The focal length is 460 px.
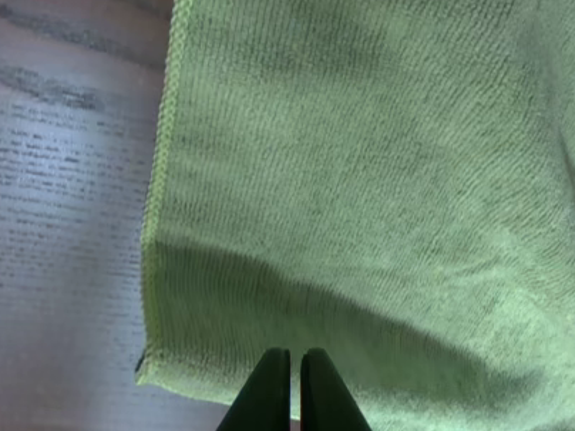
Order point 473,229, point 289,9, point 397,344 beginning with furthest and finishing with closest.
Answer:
point 397,344 → point 473,229 → point 289,9

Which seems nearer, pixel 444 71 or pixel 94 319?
pixel 444 71

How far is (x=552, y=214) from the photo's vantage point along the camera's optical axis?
0.177m

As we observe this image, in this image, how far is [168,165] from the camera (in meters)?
0.154

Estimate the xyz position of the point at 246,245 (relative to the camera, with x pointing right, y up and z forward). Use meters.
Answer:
(-0.016, -0.011, 0.178)

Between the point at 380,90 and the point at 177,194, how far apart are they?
7.7 cm

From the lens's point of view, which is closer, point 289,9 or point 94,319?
point 289,9

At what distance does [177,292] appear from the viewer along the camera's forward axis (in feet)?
0.573

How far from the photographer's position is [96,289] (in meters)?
0.181

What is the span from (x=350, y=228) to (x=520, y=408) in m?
0.162

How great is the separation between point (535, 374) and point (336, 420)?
0.753 feet

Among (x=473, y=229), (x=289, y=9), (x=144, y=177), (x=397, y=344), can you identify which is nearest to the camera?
(x=289, y=9)

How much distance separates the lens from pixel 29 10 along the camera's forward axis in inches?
4.90

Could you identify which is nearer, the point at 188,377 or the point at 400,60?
the point at 400,60

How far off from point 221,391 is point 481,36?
154 mm

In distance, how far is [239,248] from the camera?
17.8 centimetres

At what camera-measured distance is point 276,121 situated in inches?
5.94

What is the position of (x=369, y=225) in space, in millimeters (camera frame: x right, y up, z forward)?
(32, -4, 180)

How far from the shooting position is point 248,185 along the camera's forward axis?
0.161 metres

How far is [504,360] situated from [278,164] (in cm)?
16.7

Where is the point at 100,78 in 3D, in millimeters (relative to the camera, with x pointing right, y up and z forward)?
(-56, 41, 137)

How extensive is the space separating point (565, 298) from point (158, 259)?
0.176 m

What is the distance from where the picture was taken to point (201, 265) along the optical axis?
17.7 cm
